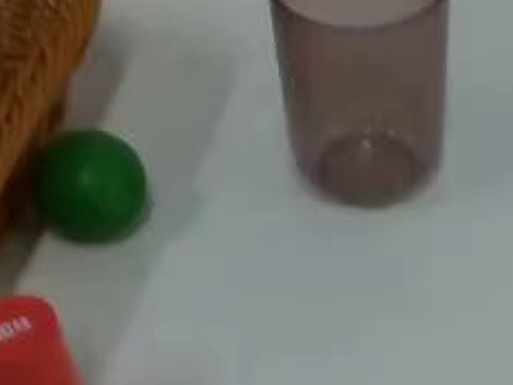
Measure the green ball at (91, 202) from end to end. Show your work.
Actual size ≈ 4.3 cm
Edges: (91, 131), (91, 242)
Apparent size = 242 − 131 = 111 px
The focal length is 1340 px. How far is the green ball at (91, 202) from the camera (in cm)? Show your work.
Distance from the camera = focal length × actual size / apparent size = 1340 × 4.3 / 111 = 51.9 cm
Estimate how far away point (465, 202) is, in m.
0.56
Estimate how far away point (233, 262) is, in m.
0.54
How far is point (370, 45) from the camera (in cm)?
48.2
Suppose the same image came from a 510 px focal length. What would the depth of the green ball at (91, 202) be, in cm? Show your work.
Distance from the camera = focal length × actual size / apparent size = 510 × 4.3 / 111 = 19.8 cm
